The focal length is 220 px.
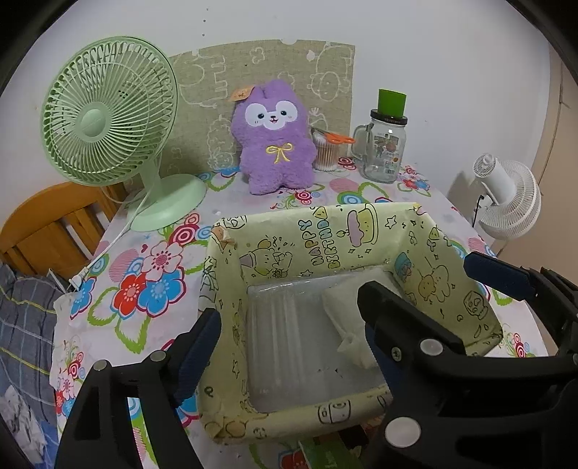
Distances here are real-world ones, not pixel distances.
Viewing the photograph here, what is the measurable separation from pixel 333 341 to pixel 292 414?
118 mm

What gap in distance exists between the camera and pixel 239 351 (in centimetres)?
15.1

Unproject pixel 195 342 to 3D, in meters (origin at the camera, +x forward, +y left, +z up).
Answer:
(0.082, 0.040, -0.038)

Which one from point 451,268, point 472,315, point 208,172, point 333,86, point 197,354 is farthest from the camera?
point 208,172

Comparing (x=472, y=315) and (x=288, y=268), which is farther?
(x=288, y=268)

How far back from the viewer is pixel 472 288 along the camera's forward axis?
0.125m

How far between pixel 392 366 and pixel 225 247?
5.88 inches

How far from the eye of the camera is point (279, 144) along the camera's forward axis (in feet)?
1.097

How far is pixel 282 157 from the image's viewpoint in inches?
13.50

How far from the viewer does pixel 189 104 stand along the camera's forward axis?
341 millimetres

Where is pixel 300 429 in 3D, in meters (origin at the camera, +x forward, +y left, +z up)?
(0.076, -0.004, -0.079)

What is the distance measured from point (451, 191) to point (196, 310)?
856 mm

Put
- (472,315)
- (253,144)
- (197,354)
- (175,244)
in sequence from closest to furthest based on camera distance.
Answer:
1. (197,354)
2. (472,315)
3. (175,244)
4. (253,144)

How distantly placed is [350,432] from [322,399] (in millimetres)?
43

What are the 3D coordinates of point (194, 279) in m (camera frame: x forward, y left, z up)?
(0.258, 0.121, -0.034)

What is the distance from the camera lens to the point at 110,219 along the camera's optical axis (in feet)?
1.381

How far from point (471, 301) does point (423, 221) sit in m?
0.088

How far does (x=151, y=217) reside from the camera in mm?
324

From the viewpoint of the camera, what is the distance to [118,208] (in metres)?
0.409

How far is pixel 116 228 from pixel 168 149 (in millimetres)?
205

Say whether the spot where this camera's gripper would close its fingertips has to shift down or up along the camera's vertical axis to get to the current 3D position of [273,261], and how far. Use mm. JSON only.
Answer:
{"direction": "up", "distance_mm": 26}

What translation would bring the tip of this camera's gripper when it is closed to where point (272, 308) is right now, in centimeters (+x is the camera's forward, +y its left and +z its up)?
(8.8, 1.8, -2.2)

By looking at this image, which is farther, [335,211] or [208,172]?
[208,172]

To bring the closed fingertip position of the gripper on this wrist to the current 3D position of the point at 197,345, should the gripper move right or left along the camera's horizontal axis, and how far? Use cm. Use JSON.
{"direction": "left", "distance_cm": 4.0}

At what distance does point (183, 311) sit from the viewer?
0.226 metres

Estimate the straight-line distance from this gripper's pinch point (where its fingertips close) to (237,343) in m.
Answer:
0.057

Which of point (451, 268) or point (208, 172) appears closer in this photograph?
point (451, 268)
